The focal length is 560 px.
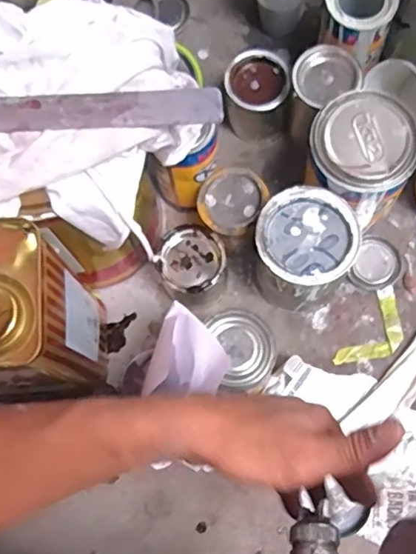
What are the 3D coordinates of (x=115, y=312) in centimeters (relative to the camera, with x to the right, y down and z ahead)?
(-10.5, 4.2, 64.9)

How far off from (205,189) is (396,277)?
0.783ft

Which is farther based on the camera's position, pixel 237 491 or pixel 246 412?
pixel 237 491

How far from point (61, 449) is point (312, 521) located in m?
0.153

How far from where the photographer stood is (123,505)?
1.926ft

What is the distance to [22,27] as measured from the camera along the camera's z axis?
454 mm

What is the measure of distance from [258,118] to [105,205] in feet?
0.987

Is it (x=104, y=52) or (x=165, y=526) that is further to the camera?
(x=165, y=526)

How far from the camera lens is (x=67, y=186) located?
45.9 centimetres

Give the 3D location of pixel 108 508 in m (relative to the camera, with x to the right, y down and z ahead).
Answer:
(-0.106, 0.247, 0.587)

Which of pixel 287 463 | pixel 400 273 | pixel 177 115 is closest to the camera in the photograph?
pixel 287 463

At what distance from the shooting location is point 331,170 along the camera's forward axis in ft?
1.775

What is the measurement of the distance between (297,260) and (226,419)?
0.858 feet

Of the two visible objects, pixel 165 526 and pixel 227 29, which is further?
pixel 227 29

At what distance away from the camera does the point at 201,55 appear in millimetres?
751

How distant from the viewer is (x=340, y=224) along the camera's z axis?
1.819 ft

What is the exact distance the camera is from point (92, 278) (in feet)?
2.038

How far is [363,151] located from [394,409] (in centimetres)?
27.2

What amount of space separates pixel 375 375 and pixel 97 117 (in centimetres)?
38.8

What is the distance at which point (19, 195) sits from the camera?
0.457 m

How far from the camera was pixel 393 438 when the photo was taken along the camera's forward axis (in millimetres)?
286

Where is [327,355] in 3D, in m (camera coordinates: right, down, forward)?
(0.135, 0.089, 0.619)

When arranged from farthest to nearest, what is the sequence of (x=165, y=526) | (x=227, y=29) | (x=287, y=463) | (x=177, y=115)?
(x=227, y=29), (x=165, y=526), (x=177, y=115), (x=287, y=463)
